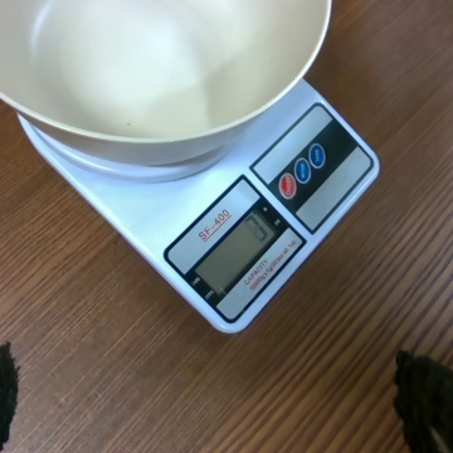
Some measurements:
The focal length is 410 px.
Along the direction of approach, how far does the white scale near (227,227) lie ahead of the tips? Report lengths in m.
0.140 m
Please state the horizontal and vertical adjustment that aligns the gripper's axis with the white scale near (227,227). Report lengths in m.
0.007 m to the right, then 0.031 m down
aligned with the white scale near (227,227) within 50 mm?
yes
